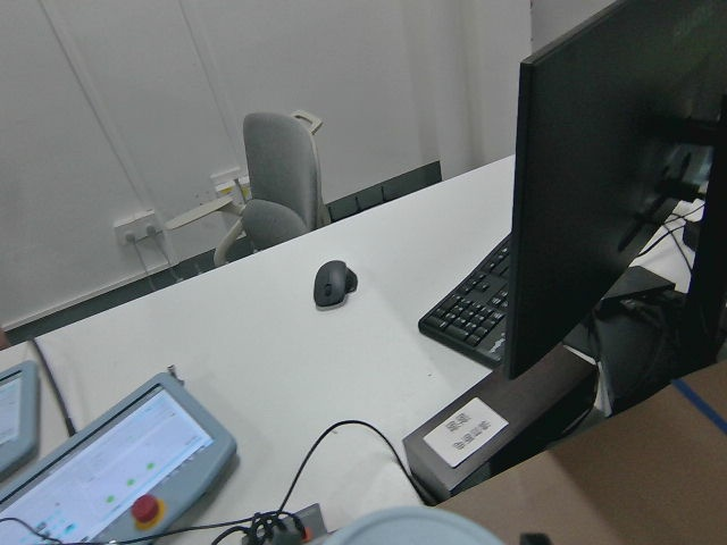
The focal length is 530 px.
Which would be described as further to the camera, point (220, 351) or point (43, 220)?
point (43, 220)

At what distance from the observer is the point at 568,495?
0.458 m

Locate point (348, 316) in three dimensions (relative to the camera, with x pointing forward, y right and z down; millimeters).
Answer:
(861, -27, 75)

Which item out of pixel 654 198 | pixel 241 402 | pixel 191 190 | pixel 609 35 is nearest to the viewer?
pixel 609 35

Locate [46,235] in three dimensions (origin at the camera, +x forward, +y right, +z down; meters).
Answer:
(2.083, -1.267, -0.140)

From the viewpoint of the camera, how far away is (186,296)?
99.1 centimetres

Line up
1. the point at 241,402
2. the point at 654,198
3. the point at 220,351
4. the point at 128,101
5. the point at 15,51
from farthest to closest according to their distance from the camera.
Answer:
the point at 128,101 > the point at 15,51 > the point at 220,351 > the point at 241,402 > the point at 654,198

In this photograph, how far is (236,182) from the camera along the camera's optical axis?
2.215 meters

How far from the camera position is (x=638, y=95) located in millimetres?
450

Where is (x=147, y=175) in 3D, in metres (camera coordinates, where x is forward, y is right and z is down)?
(2.110, -0.875, -0.383)

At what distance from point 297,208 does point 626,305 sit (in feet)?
2.805

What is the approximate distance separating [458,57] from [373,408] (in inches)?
67.16

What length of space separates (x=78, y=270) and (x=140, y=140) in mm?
630

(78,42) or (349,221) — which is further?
(78,42)

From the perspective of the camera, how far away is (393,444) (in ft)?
2.149

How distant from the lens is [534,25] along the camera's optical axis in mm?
1643

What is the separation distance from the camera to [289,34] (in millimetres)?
2042

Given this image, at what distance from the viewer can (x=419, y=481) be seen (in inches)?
23.43

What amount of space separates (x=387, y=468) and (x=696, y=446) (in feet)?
1.065

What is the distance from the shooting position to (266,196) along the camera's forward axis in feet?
4.869

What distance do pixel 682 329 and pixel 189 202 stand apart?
1.985 metres

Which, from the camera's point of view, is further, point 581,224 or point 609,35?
point 581,224

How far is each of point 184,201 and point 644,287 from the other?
6.303 ft
